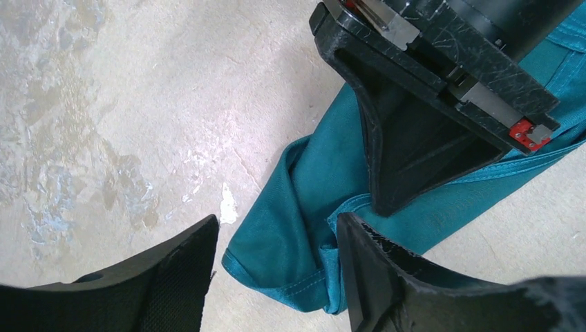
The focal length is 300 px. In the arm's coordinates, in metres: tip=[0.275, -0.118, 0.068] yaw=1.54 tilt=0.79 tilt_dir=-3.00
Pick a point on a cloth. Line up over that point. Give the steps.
Cloth: at (279, 259)
Going straight down, the gripper lands at: (295, 204)
Gap right in the picture ~ -0.008 m
Gap up in the picture ~ -0.033 m
Picture right, in the arm's axes = (cos(yaw), sin(yaw)) = (cos(1.54), sin(1.54)) = (0.031, 1.000)
Picture up, in the arm's axes = (-sin(yaw), cos(yaw)) = (-1.000, 0.031)
Move = gap right * picture right + gap up * picture up = -0.008 * (0.031, 1.000) + (-0.033) * (-1.000, 0.031) = (0.033, -0.009) m
New position = tip + move = (0.275, -0.118) + (0.033, -0.009) = (0.308, -0.127) m
Length of the move = sqrt(0.033**2 + (-0.009)**2) = 0.034 m
Lined up before moving (within 0.02 m)? 0.034 >= 0.02, so no
